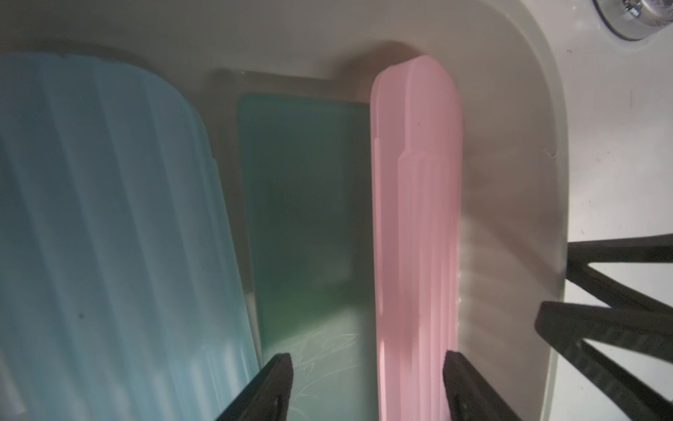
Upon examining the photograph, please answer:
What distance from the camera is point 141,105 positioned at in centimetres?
8.5

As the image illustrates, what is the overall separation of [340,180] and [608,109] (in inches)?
12.00

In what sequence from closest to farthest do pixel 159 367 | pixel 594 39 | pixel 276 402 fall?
1. pixel 276 402
2. pixel 159 367
3. pixel 594 39

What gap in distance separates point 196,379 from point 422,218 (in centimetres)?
12.3

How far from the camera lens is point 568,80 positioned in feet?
0.69

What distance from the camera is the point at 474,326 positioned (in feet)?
0.58

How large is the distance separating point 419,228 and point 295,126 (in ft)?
0.23

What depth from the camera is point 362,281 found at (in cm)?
13.5

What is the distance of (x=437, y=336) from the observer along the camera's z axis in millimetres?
123

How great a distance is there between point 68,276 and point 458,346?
0.751ft

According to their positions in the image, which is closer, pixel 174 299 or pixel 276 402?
pixel 276 402

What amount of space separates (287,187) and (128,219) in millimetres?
62

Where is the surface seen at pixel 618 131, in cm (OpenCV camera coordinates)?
(28.8, -8.2, 24.6)

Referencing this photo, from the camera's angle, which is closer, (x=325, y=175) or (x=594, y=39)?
(x=325, y=175)

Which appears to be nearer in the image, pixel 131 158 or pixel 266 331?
pixel 131 158

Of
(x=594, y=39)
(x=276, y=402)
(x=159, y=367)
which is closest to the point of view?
(x=276, y=402)

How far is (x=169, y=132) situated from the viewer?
0.294 ft

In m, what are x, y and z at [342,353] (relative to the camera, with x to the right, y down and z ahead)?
(-0.001, 0.075, 0.136)

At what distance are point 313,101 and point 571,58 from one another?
0.838ft

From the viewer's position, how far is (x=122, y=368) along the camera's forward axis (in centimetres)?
9.3

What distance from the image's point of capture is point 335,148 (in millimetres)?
113

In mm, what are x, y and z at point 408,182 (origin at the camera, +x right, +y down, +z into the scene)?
(28, -13, 101)

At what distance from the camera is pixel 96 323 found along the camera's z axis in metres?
0.09
